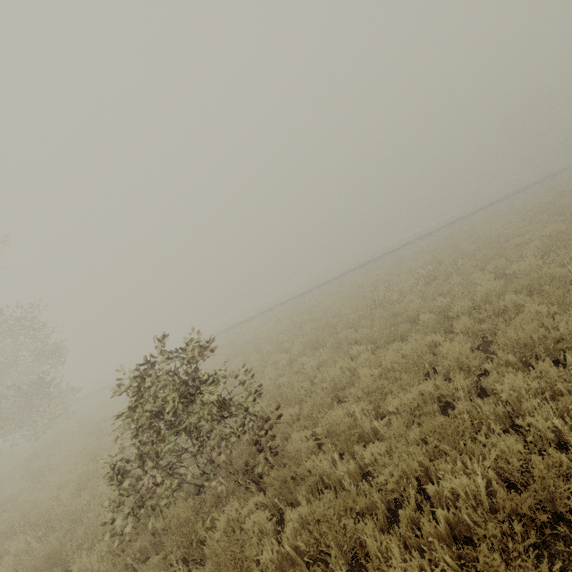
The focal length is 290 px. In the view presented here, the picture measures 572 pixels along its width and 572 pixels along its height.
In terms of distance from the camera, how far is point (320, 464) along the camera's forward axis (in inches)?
176

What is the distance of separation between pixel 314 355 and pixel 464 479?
23.9 feet

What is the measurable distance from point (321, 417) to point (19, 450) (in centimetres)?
2494

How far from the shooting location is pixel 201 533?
13.5 ft

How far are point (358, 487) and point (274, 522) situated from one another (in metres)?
1.27

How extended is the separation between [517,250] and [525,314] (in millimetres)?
6870

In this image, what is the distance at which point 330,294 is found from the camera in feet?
74.7

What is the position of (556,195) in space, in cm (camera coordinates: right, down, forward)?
(1741, -584, 1842)

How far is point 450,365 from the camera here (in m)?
5.27

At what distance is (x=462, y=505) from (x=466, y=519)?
16 centimetres

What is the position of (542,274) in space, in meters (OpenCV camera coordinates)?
(6.66, -0.29, 7.41)

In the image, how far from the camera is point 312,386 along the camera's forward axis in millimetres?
8305

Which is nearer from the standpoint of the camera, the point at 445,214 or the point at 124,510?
the point at 124,510

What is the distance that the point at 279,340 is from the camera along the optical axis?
14180mm

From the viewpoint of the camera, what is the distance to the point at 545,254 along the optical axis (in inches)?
363

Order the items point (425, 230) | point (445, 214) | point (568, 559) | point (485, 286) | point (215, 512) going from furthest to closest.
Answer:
point (445, 214) → point (425, 230) → point (485, 286) → point (215, 512) → point (568, 559)

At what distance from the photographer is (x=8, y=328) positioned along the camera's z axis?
15.6 meters

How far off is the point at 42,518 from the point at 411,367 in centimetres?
918

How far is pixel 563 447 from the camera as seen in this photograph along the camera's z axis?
11.1 ft

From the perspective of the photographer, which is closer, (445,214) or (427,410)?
(427,410)

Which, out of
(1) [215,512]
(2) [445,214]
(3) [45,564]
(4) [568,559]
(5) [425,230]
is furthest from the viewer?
(2) [445,214]

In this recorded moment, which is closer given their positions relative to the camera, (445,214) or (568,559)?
(568,559)

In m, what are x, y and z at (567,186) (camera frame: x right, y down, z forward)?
(20.30, -7.20, 20.66)
